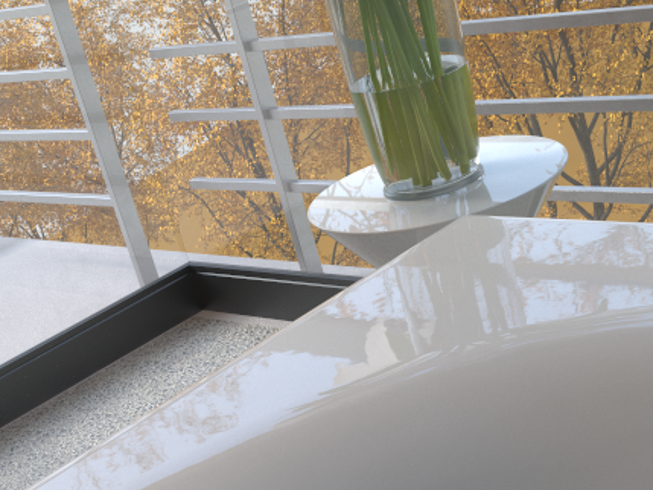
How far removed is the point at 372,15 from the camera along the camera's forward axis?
1.44 metres

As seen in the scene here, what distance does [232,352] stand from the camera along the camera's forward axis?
255cm

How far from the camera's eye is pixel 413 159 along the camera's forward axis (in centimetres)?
149

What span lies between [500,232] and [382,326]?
0.66 ft

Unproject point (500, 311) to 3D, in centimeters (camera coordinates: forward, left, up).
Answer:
(109, -14, -5)

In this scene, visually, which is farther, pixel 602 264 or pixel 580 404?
pixel 602 264

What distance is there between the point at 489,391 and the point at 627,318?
0.12 m

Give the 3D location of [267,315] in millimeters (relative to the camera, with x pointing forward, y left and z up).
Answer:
(2670, 117, -141)

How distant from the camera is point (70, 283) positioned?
299 inches

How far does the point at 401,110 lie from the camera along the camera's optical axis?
1.47 meters

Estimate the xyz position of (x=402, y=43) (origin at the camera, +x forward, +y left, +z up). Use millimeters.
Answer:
(1444, -81, 211)

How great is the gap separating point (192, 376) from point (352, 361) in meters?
1.45

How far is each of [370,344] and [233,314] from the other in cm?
166

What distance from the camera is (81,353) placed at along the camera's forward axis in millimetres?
2609

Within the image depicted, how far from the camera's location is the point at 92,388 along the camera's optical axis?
2560 mm

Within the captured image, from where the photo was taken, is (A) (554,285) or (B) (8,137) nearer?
(A) (554,285)

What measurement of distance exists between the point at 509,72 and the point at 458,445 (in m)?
37.1

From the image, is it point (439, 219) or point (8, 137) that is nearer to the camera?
point (439, 219)

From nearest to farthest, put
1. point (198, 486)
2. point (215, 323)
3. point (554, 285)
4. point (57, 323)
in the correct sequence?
point (198, 486)
point (554, 285)
point (215, 323)
point (57, 323)

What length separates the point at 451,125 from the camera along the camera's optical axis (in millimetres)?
1485

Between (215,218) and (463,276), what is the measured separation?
2089 inches

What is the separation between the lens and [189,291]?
9.15 feet

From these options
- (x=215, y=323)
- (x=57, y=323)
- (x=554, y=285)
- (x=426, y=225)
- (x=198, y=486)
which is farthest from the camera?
(x=57, y=323)
